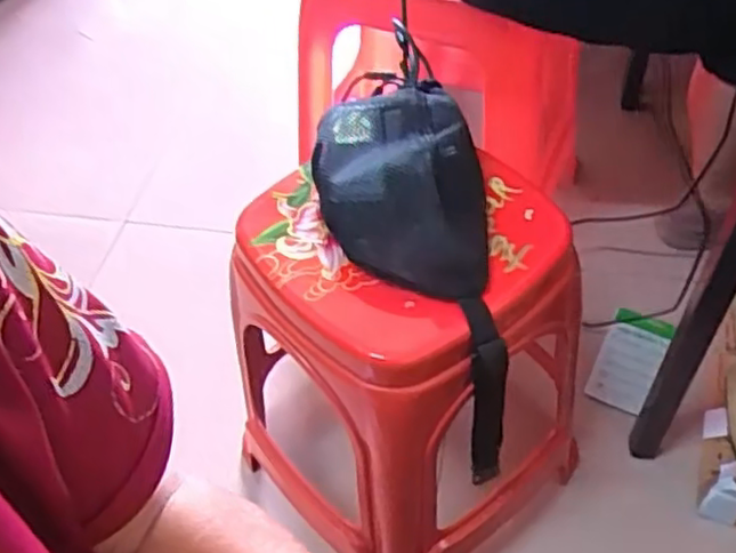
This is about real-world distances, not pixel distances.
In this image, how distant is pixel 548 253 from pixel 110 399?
46.4 cm

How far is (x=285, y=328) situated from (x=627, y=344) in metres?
0.596

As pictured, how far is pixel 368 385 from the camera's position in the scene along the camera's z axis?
63.2 centimetres

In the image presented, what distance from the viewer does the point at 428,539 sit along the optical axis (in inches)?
31.21

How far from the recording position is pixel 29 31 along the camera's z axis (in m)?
1.504

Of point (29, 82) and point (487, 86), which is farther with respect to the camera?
point (29, 82)

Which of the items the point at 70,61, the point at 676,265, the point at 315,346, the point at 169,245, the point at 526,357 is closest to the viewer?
the point at 315,346

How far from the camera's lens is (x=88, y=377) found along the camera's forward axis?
0.300m

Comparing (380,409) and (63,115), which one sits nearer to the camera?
(380,409)

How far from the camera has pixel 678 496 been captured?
0.999 metres

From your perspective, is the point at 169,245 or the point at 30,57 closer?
the point at 169,245

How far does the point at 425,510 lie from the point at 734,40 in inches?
25.44

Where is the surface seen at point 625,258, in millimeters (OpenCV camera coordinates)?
(407, -28, 1204)

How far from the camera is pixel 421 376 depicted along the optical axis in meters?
0.633

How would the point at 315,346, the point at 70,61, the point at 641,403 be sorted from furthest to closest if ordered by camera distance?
the point at 70,61 → the point at 641,403 → the point at 315,346

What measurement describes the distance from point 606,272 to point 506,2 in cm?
51.3

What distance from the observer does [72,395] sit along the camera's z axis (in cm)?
29.0

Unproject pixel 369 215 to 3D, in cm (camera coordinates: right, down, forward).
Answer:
(0.1, -5.3, 67.5)

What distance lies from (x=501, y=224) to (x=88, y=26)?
1115 millimetres

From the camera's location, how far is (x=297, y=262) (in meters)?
0.683

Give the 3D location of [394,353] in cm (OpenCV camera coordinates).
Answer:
(2.1, 6.1, 61.3)

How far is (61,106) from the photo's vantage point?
1.527 m

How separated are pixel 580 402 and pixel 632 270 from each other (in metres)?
0.250
